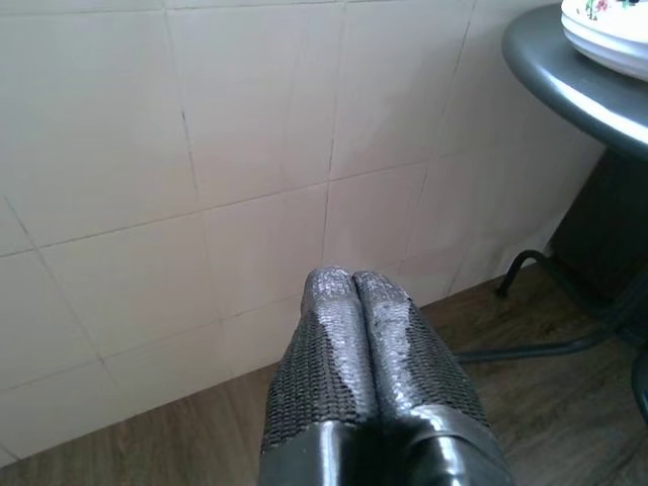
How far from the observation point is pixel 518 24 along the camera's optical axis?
1.480 ft

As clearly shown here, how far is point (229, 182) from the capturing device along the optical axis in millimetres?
535

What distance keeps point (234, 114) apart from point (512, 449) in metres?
0.793

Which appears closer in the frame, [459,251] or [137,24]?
[137,24]

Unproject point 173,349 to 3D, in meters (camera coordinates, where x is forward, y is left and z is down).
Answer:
(0.703, 0.266, 0.181)

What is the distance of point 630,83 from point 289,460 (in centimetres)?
41.1

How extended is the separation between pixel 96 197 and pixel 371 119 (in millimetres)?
363

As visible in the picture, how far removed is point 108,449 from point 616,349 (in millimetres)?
1100

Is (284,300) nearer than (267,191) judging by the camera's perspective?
No

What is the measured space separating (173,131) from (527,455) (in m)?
0.843

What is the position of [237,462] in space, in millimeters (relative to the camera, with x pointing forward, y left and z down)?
(735, 165, 392)

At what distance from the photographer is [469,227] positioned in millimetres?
877

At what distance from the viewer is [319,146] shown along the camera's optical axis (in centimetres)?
56.4

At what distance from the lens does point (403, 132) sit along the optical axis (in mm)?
620

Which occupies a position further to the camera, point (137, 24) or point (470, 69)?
point (470, 69)

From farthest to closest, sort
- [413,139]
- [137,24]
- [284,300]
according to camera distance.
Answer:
[284,300] > [413,139] > [137,24]

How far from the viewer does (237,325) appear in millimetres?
741

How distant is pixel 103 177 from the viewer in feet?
1.494

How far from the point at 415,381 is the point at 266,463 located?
0.081 feet

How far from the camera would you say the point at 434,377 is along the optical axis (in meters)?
0.061

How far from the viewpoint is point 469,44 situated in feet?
1.862

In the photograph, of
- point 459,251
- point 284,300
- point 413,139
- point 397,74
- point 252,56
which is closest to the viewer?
point 252,56

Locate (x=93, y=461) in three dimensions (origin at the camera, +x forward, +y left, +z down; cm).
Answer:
(71.4, 41.2, 37.9)
